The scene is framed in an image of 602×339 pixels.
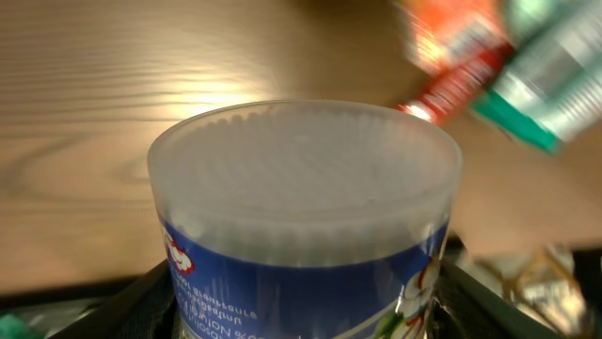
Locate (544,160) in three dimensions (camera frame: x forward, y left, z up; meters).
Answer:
(0.320, -0.261, 0.008)

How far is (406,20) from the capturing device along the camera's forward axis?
215 mm

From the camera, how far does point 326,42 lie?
21.8cm

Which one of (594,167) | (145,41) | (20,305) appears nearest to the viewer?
(145,41)

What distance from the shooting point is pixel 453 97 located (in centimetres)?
24.5

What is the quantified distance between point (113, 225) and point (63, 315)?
0.548 feet

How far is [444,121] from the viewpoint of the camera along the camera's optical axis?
273 mm

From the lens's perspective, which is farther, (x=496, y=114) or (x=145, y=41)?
(x=496, y=114)

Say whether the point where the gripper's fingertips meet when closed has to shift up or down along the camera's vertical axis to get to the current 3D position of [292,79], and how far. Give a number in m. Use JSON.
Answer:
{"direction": "up", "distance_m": 0.102}

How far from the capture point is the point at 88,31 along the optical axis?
196mm

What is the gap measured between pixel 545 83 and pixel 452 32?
0.296ft

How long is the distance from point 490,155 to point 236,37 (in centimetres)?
26.8

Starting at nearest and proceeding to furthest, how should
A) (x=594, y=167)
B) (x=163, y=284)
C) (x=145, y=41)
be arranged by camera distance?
(x=163, y=284) → (x=145, y=41) → (x=594, y=167)

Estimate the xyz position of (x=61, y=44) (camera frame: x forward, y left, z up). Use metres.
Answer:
(0.199, 0.156, 0.081)

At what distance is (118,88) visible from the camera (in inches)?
8.72

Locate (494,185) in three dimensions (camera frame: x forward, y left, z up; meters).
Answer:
(0.335, -0.217, -0.019)

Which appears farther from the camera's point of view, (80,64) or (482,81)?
(482,81)

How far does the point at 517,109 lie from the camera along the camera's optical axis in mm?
234

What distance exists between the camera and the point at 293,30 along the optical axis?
0.691ft

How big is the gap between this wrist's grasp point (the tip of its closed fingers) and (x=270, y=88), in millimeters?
172

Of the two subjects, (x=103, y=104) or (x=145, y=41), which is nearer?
(x=145, y=41)

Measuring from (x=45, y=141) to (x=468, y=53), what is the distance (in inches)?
12.82

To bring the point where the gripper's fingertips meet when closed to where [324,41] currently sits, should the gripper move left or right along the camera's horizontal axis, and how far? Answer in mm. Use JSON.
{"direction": "right", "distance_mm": 19}

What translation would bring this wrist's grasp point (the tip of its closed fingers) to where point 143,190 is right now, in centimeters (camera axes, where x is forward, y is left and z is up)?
(18.9, 14.4, 1.4)

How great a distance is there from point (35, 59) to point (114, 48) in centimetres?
5.3

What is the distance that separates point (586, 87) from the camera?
0.227 meters

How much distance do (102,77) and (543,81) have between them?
318 millimetres
